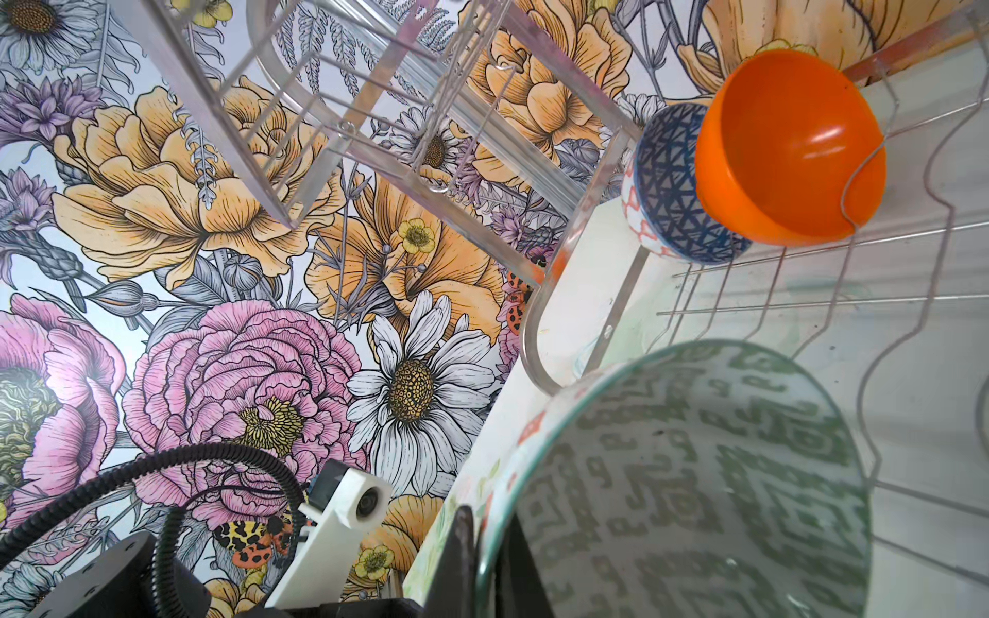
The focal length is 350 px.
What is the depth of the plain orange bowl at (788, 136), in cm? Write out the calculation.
Physical size ≈ 11.2 cm
Edges: (758, 241), (815, 57)
Size in the image = √((815 - 758)² + (241 - 57)²) = 193 px
Distance = focal length × physical size / size in the image = 350 × 11.2 / 193 = 20.3 cm
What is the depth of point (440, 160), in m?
0.613
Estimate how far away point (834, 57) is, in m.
0.313
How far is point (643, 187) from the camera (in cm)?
24.4
